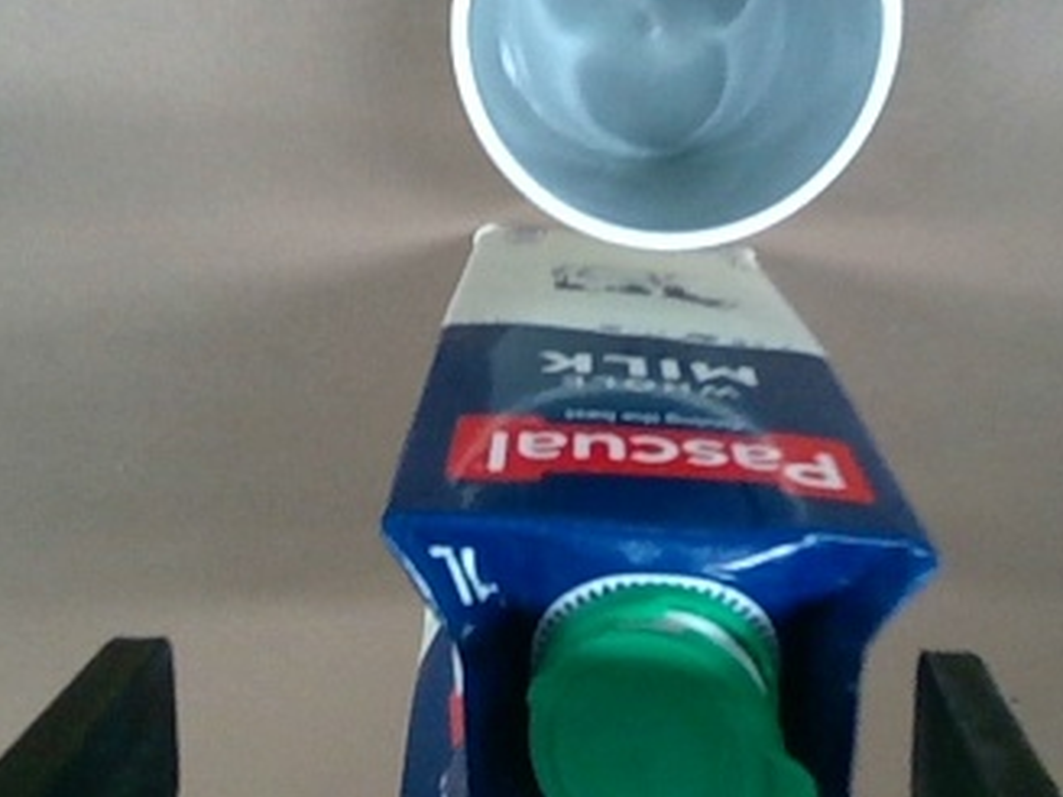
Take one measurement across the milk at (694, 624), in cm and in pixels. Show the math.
Physical size: about 5.5 cm
Opposite edges: (429, 616), (876, 631)
Size in pixels = sqrt((876 - 429)^2 + (631 - 616)^2) = 447 px
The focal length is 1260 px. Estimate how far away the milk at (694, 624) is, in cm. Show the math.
Depth = focal length * physical size / size in pixels = 1260 * 5.5 / 447 = 15.5 cm
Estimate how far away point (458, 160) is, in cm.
33.0
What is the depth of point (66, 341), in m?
0.34
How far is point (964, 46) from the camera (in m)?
0.33
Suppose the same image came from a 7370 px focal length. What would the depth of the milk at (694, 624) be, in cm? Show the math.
Depth = focal length * physical size / size in pixels = 7370 * 5.5 / 447 = 90.7 cm
